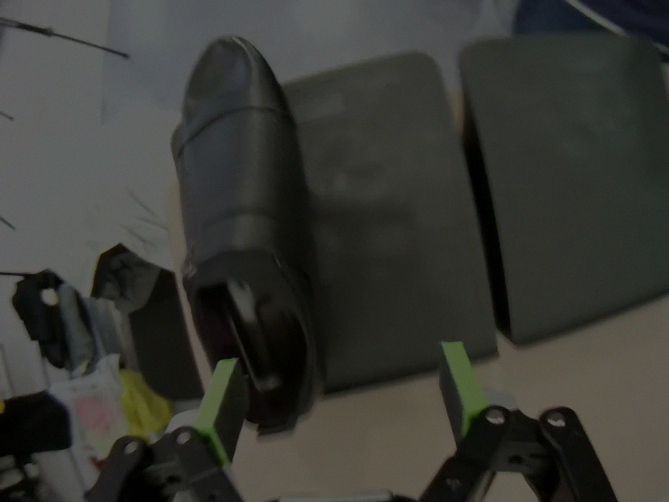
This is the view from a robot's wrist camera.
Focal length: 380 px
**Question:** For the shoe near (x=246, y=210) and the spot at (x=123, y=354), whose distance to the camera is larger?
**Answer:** the spot at (x=123, y=354)

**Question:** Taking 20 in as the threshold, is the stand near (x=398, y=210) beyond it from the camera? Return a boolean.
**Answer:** false

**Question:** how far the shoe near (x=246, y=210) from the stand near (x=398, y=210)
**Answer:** about 4.6 in

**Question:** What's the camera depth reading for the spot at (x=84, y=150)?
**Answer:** about 23.6 in

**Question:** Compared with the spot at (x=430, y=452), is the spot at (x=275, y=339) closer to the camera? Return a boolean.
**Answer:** true

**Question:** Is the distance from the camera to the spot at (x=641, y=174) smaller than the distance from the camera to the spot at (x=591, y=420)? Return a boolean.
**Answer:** true

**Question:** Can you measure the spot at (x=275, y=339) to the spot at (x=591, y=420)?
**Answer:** about 14.2 in

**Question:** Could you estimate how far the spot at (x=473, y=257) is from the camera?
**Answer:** about 10.8 in

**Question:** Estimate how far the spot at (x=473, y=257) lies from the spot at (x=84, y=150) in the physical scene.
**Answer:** about 27.7 in

